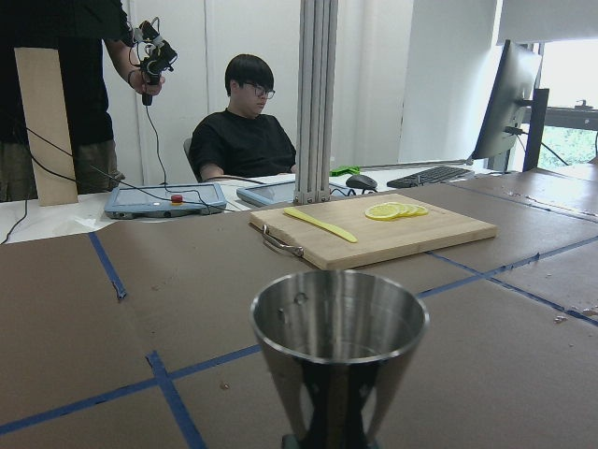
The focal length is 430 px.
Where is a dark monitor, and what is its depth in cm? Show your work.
Pixel: (519, 63)
Edges: (494, 155), (525, 48)
Apparent size = sqrt((525 - 494)**2 + (155 - 48)**2) = 111 px
Physical size ~ 31.1 cm
Distance = focal length * physical size / apparent size = 430 * 31.1 / 111 = 120.5 cm
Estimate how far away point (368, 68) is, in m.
2.766
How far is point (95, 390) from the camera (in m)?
0.332
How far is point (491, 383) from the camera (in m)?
0.353
